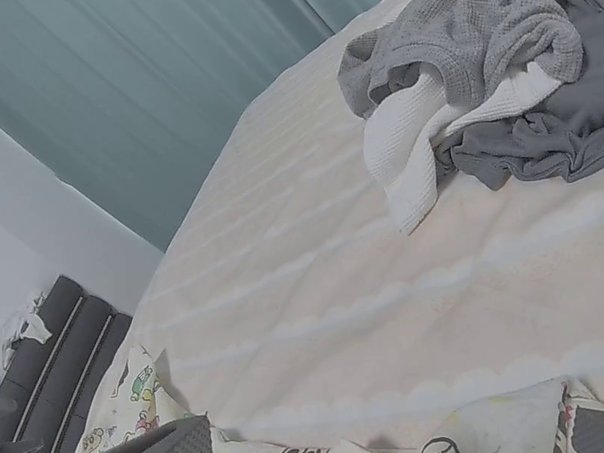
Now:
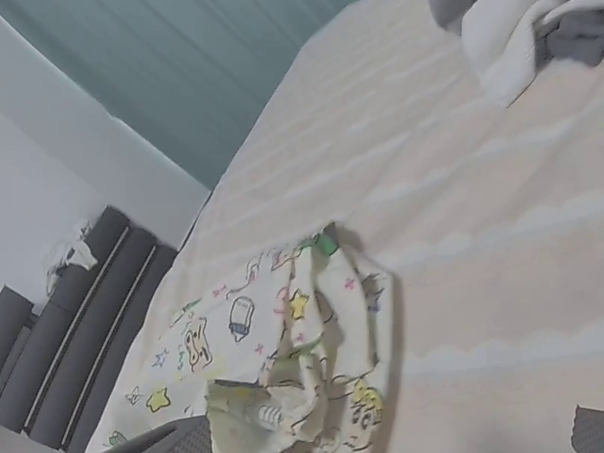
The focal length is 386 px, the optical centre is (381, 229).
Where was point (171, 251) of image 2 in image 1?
[125, 320]
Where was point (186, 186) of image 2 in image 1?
[142, 252]
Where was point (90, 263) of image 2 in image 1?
[45, 336]
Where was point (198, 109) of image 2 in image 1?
[148, 173]
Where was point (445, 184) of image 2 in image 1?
[342, 330]
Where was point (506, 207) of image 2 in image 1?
[396, 373]
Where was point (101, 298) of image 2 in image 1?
[57, 372]
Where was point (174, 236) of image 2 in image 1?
[128, 305]
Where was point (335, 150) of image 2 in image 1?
[254, 258]
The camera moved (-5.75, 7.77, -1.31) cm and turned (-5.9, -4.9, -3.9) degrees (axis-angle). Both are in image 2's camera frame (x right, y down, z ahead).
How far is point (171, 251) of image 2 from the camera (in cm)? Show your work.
In image 1: (125, 320)
Lens distortion: too large to triangulate
Estimated depth ≈ 200.7 cm
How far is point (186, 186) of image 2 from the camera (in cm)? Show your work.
In image 1: (142, 252)
Lens distortion: too large to triangulate
Estimated depth ≈ 217.9 cm
